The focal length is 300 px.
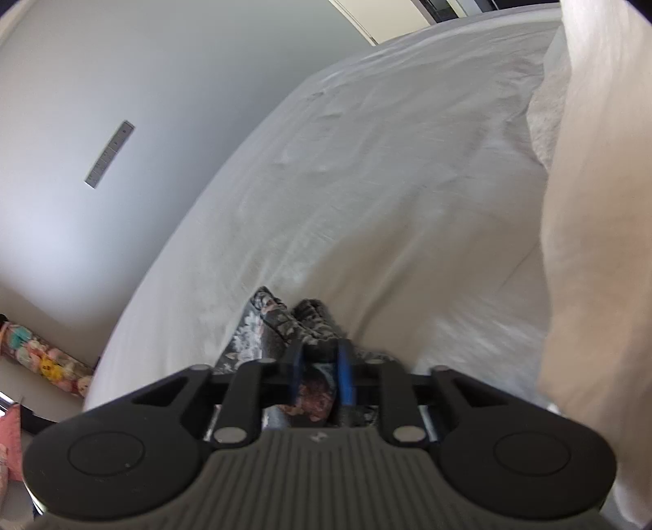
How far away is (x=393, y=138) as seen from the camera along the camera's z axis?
0.29m

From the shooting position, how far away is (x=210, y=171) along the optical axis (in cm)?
172.8

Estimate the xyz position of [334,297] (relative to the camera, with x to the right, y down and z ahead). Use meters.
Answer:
(0.010, 0.017, 0.227)

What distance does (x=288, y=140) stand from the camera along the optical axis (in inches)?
21.93

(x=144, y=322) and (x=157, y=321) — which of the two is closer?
(x=157, y=321)

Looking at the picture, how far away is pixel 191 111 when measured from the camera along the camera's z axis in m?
1.54

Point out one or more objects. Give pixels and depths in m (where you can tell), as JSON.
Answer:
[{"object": "sheet", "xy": [367, 184], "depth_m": 0.278}, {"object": "cream pillow", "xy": [591, 245]}]

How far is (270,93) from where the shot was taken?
5.539 ft

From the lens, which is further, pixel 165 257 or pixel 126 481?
pixel 165 257

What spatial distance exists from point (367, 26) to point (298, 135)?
1.88m

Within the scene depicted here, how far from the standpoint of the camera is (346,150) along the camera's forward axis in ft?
1.15

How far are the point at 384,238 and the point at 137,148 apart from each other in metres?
1.86

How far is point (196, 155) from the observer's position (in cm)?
165.8

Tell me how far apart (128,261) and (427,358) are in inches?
79.99

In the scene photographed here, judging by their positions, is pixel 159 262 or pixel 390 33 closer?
pixel 159 262

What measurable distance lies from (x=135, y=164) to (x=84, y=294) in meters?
0.95

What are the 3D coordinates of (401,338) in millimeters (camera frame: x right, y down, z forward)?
(46, 36, 167)

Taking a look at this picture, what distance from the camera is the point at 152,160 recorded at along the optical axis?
61.24 inches
